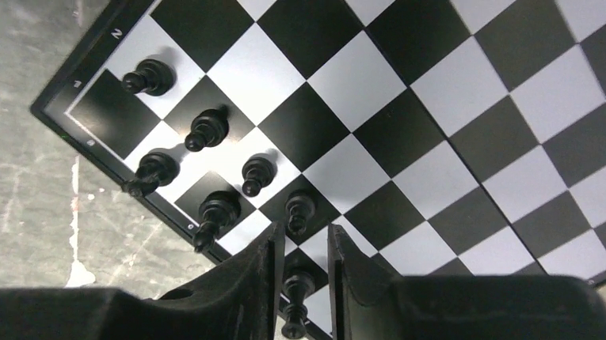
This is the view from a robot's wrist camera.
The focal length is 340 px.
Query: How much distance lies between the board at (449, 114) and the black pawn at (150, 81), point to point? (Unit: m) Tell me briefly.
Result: It comes to 0.132 m.
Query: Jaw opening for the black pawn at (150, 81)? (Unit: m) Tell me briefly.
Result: About 0.014 m, judging by the image.
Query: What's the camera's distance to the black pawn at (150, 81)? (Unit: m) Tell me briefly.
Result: I'd estimate 0.144 m.
